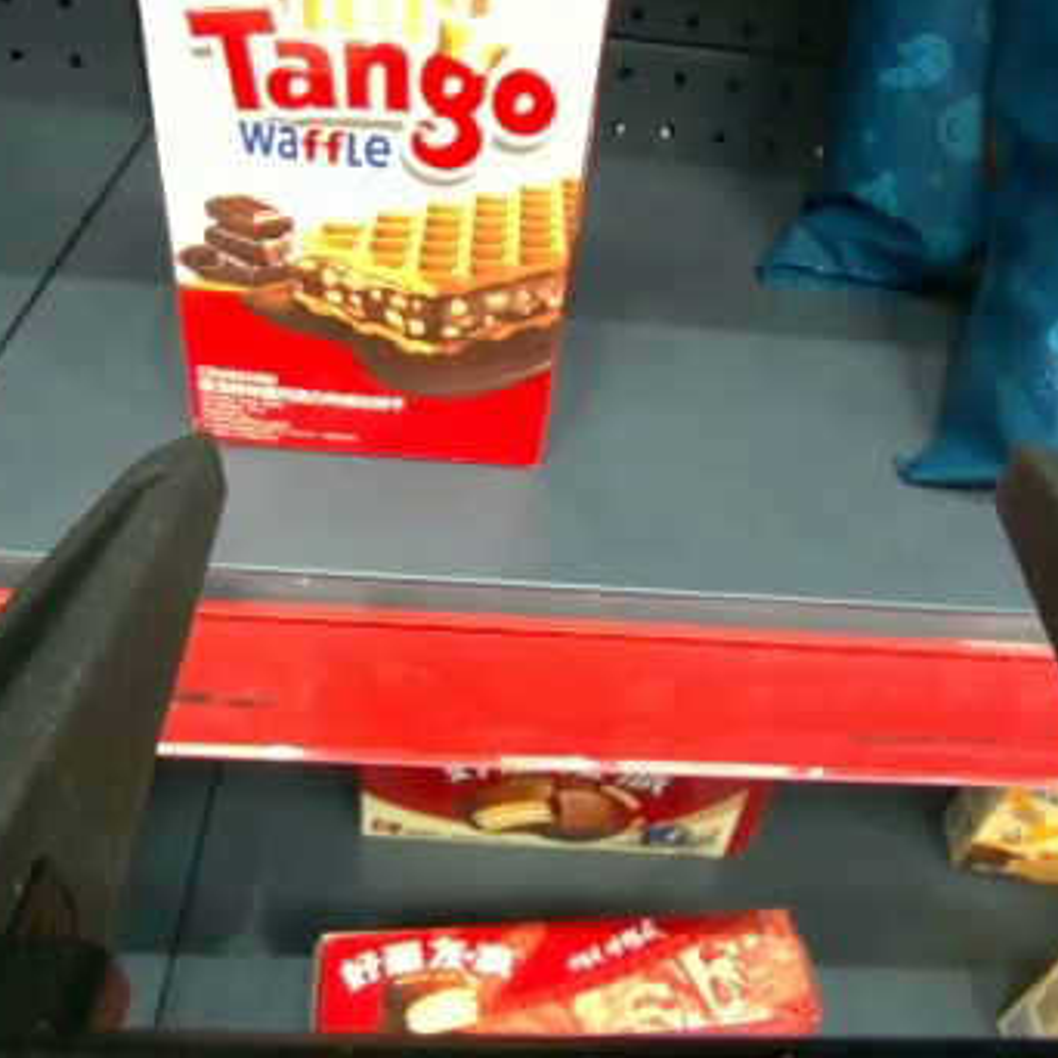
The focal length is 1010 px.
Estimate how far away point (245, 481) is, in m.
0.297
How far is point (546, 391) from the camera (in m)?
0.300
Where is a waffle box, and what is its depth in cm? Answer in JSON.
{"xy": [372, 208], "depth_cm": 26.6}
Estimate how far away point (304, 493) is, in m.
0.297
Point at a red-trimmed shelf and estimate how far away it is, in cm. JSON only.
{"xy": [487, 688], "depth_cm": 27.8}
